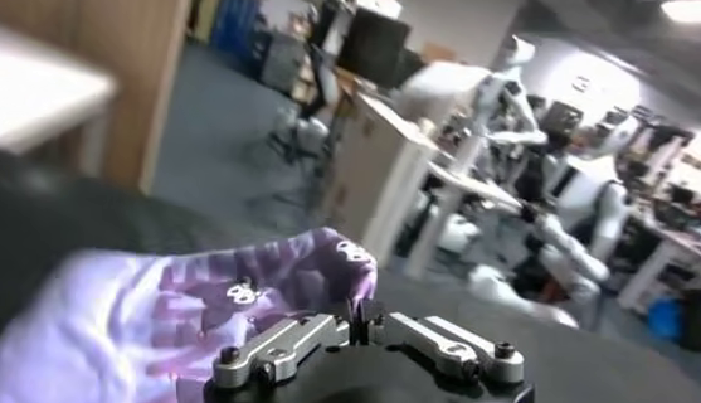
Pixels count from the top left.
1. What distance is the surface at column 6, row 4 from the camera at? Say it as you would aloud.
One hundred eight centimetres
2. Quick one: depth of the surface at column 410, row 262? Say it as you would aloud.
One hundred seventy-one centimetres
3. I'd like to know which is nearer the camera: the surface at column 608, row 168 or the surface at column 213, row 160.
The surface at column 608, row 168
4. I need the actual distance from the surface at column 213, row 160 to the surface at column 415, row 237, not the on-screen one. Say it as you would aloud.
One hundred forty-seven centimetres
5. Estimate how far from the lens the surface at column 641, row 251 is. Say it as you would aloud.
Three hundred fifty-nine centimetres
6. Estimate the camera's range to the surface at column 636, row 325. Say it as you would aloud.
Three hundred eighteen centimetres
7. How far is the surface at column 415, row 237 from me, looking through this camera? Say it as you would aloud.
Two hundred sixty centimetres
